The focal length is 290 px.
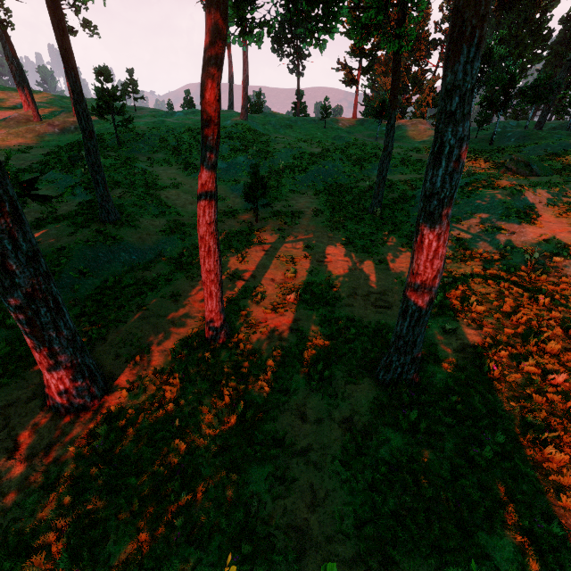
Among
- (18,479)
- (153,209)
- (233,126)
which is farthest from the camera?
(233,126)

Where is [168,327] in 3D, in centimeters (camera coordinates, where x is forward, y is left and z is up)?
(1011, 415, -150)

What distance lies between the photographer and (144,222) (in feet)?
52.4

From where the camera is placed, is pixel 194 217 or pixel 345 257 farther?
pixel 194 217

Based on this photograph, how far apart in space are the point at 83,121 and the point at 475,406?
1782 centimetres

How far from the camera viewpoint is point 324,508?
5.82 meters

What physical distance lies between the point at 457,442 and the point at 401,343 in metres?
2.44

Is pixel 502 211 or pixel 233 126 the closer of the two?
pixel 502 211

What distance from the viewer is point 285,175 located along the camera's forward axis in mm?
25453

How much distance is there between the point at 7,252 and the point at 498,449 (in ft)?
35.0

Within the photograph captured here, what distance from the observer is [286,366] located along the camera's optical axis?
8883mm

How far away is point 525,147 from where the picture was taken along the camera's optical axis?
27266 millimetres

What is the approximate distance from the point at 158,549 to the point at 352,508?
375 cm

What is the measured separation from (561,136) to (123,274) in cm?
4159

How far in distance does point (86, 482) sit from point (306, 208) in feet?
61.7

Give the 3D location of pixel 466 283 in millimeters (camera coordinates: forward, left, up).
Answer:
(11898, -7529, 93)

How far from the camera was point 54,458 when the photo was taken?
6.46 metres

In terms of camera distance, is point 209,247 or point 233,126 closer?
point 209,247

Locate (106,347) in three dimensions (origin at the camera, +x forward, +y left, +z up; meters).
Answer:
(9.08, 5.69, -1.97)

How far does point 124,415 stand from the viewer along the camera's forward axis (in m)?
7.38

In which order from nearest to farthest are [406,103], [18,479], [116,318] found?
[18,479] < [116,318] < [406,103]

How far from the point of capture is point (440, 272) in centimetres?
642

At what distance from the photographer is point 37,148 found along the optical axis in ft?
91.4
